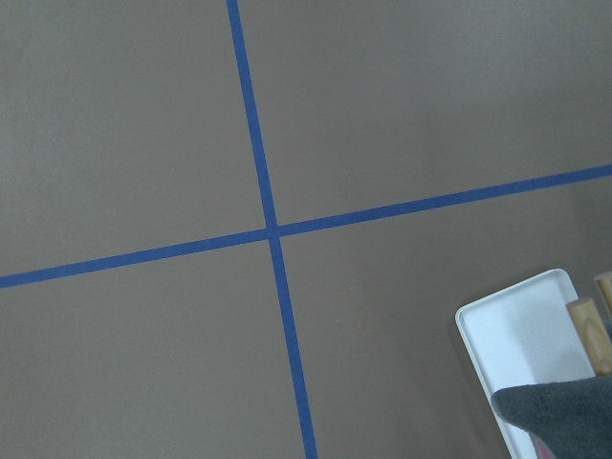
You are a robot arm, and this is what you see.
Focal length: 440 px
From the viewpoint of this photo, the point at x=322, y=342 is 384mm away.
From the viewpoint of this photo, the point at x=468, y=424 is 378mm away.
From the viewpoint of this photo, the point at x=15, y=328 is 379mm away.
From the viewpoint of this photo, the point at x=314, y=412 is 376mm away.
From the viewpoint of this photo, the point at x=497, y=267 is 395mm away.
